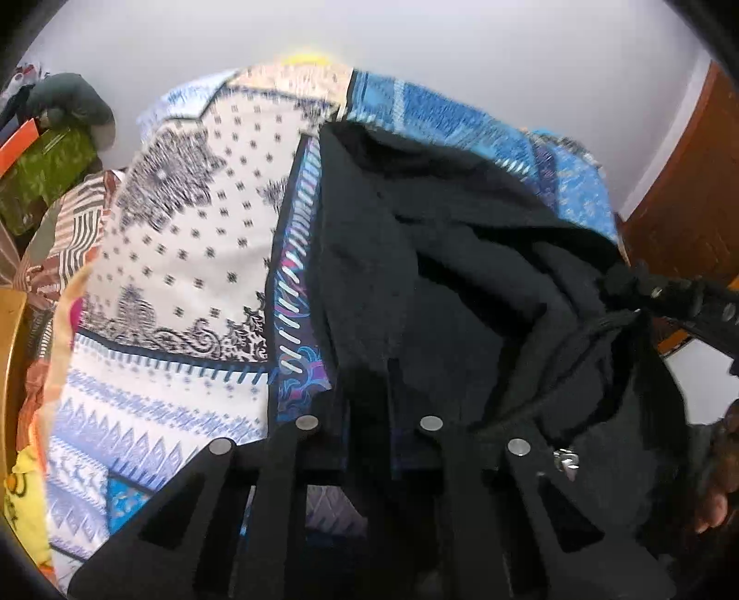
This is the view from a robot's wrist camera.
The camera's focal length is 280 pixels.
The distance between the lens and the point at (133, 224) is 15.1 cm.
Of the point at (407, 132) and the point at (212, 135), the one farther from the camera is the point at (407, 132).
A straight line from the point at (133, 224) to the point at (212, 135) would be 9.9 cm long.
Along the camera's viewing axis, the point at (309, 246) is 18.9 cm out.
